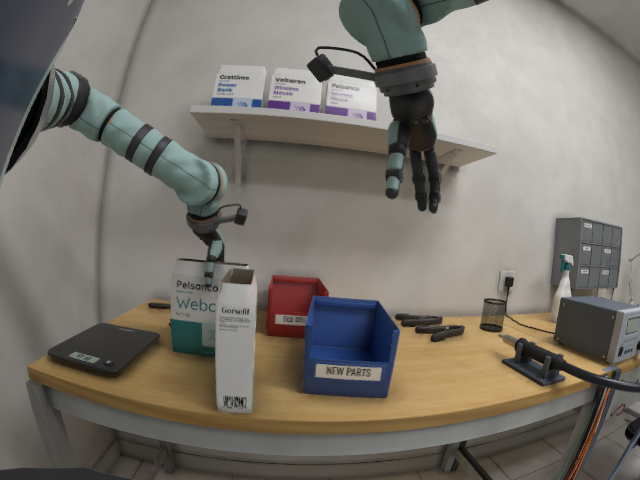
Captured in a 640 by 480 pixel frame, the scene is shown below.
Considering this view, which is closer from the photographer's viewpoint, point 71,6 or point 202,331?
point 71,6

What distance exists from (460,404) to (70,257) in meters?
1.094

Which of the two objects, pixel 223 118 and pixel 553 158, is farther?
pixel 553 158

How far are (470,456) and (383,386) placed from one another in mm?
985

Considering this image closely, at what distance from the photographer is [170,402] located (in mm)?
384

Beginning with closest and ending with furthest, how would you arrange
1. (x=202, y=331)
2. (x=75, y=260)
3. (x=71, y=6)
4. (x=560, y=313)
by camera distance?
1. (x=71, y=6)
2. (x=202, y=331)
3. (x=560, y=313)
4. (x=75, y=260)

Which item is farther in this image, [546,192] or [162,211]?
[546,192]

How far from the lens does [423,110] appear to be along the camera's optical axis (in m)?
0.281

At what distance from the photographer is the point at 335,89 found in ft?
2.909

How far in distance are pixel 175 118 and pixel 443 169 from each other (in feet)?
3.040

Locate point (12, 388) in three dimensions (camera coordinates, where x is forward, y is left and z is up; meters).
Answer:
(0.448, 0.774, -0.374)

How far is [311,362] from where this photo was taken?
471 mm

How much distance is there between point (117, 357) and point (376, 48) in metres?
0.601

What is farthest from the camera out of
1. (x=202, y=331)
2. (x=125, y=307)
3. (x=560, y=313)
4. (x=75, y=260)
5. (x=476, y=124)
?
(x=476, y=124)

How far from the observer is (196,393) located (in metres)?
0.426

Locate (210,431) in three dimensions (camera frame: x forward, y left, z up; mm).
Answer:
(390, 164, -288)

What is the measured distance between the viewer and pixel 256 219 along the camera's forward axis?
99.7 centimetres

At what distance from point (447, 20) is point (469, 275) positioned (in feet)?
3.590

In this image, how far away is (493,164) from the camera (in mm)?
1089

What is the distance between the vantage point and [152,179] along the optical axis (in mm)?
953

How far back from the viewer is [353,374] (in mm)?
468

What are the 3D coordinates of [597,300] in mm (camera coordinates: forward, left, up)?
(661, -825, -180)

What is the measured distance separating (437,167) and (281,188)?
2.326ft
